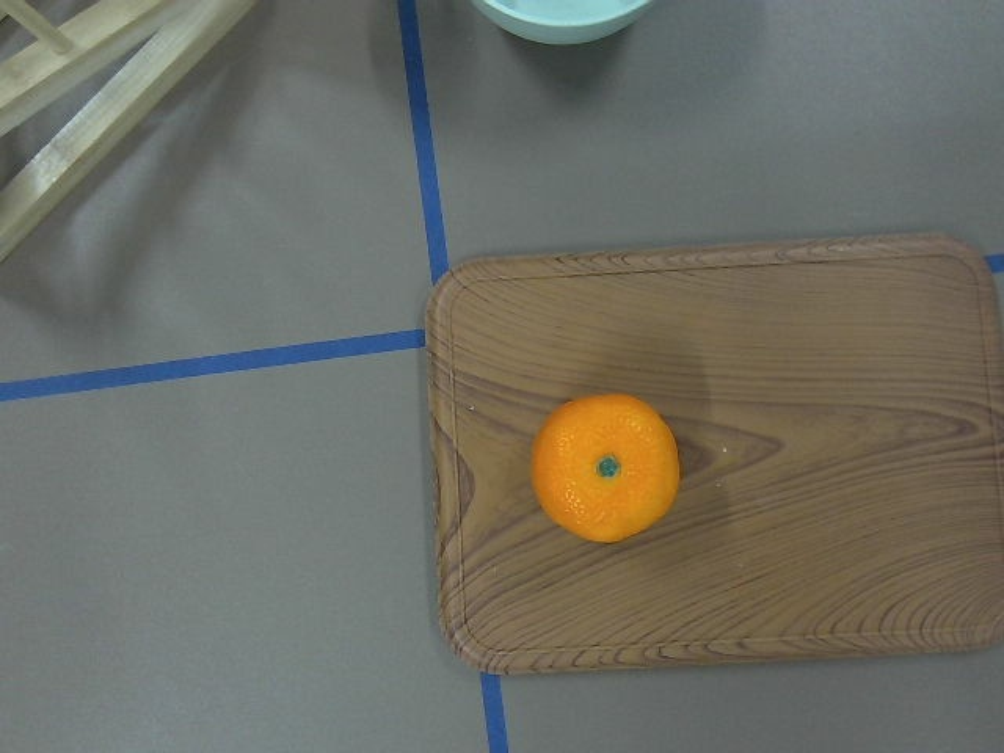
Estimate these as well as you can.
Is the orange near column 604, row 471 small enough across to fit a 50 mm opening? Yes or no?

no

Which has the lower depth value, the wooden board near column 821, row 375 or the orange near column 604, row 471? Tell me briefly.

the orange

